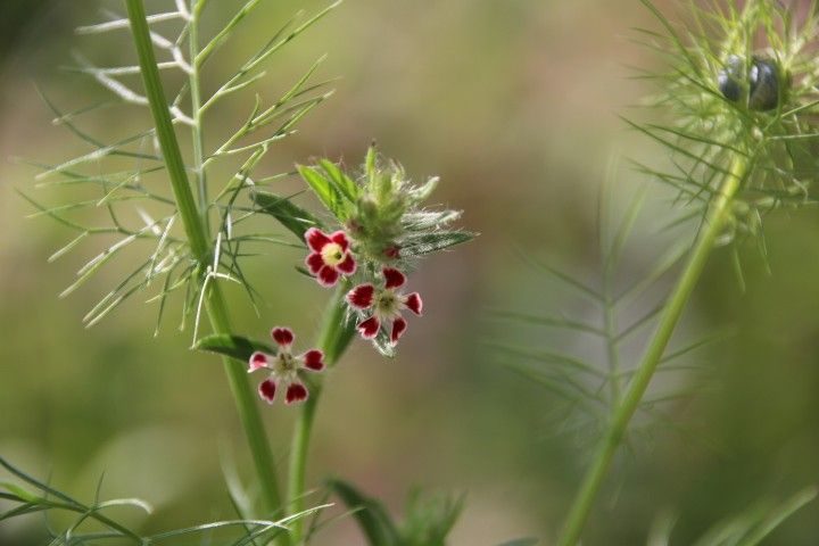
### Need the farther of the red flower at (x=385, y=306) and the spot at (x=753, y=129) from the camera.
The spot at (x=753, y=129)

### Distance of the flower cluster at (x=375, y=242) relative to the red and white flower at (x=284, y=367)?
About 2cm

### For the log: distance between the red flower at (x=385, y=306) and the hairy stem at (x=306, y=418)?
About 3cm

